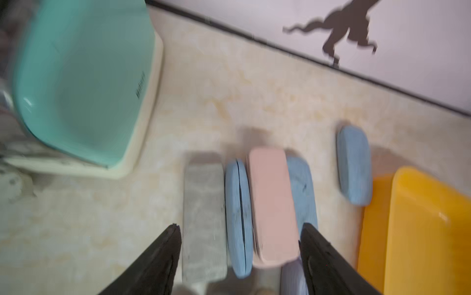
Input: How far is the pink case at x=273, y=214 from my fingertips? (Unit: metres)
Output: That's about 0.169 m.
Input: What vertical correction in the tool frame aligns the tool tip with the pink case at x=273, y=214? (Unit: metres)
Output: Shift 0.113 m down.
